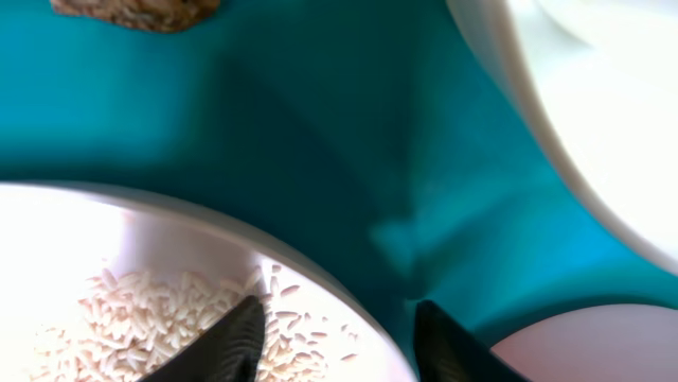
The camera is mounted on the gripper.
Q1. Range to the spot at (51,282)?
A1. ~9.8 centimeters

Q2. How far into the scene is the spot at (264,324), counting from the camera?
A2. ~9.5 centimeters

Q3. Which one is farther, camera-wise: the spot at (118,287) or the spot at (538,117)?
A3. the spot at (118,287)

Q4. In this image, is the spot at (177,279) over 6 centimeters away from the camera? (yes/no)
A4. yes

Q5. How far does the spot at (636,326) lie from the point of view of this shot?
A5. ~10.3 centimeters

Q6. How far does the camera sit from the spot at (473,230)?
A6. ~9.3 centimeters

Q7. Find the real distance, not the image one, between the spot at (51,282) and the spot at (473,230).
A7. ~12.0 centimeters

